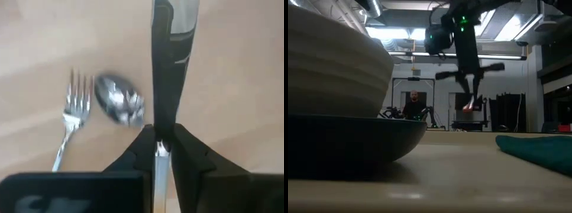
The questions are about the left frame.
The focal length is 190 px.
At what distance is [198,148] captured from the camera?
0.079 meters

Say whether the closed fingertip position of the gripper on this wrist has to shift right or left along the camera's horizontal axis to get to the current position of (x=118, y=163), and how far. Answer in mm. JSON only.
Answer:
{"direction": "left", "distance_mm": 19}

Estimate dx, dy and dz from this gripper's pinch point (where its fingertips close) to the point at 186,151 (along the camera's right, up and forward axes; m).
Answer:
(0.007, 0.000, -0.033)

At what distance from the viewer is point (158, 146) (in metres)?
0.099

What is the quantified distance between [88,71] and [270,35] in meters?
0.208

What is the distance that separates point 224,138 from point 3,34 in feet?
0.863

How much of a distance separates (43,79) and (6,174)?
0.109 metres

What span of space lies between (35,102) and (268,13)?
276mm

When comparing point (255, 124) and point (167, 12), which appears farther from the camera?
point (255, 124)

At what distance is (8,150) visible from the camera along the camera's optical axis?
0.202 meters

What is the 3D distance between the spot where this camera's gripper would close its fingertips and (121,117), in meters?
0.090

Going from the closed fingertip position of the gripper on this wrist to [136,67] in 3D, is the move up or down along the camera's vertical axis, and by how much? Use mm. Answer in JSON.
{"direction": "up", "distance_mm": 61}

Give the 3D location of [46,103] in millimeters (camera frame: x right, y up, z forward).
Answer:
(-100, 3, 202)

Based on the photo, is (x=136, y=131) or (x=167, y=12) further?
(x=136, y=131)

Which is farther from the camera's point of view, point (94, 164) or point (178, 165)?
point (94, 164)

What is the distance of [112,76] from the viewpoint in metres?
0.198

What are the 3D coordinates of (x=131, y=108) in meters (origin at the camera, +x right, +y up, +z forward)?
(-0.010, -0.002, 0.194)

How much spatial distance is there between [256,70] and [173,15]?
186 mm

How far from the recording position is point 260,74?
0.219 meters

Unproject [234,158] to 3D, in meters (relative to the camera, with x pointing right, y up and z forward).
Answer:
(0.108, -0.060, 0.223)

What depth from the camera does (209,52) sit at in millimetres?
213

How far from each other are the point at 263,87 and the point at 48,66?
9.45 inches

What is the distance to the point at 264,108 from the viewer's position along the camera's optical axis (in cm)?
22.2

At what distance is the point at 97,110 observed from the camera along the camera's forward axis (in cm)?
20.7

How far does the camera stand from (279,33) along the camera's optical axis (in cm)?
21.8
